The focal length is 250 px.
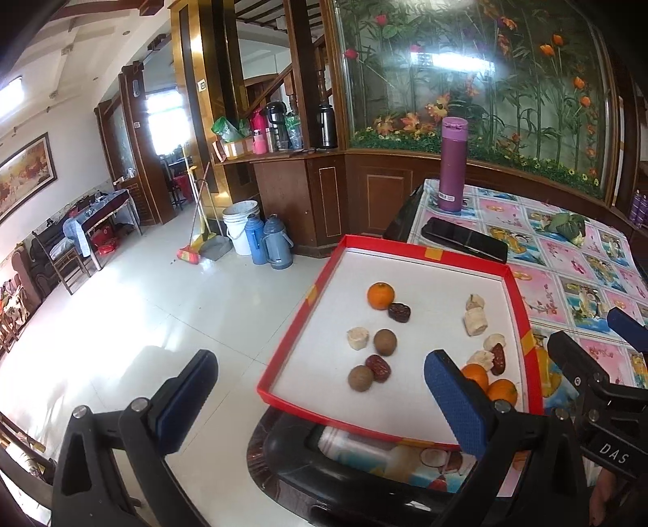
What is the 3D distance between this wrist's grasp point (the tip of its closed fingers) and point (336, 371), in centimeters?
10.7

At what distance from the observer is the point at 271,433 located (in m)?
0.189

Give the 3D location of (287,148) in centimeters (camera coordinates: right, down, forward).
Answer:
(-22.4, -89.3, 151.8)

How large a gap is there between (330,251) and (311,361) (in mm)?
1536

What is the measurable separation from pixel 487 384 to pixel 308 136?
157.3cm

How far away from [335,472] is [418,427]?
0.078 meters

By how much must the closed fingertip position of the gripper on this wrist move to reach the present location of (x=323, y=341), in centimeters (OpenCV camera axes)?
(0.4, 2.9, 12.1)

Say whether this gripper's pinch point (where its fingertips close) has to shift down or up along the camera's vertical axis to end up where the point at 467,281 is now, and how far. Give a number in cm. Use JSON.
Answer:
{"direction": "up", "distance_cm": 3.1}

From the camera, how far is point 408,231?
425 millimetres

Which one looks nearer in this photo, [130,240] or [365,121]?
[365,121]

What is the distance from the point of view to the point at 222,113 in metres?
1.524

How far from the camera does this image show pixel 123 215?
2.712m

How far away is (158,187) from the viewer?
2.715 meters

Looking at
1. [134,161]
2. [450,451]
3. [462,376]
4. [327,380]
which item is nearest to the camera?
[462,376]

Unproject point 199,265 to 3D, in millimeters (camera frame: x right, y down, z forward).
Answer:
(-1010, -115, 1909)

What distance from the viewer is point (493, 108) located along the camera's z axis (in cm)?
85.3

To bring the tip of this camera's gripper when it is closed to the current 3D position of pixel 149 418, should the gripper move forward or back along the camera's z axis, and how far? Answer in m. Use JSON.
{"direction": "back", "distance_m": 0.075}

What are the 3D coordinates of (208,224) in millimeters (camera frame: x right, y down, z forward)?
(-1044, -516, 2128)

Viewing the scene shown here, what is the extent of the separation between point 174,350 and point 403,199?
1.605 m

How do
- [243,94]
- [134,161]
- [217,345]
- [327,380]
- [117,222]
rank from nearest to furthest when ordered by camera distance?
[327,380] → [217,345] → [243,94] → [134,161] → [117,222]

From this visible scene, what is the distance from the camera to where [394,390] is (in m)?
0.201

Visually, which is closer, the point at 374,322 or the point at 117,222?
the point at 374,322

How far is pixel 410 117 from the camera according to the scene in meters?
1.090

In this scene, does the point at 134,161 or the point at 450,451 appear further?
the point at 134,161

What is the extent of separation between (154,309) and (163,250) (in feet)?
3.414

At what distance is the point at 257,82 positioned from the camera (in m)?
3.888

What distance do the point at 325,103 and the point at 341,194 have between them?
0.620 m
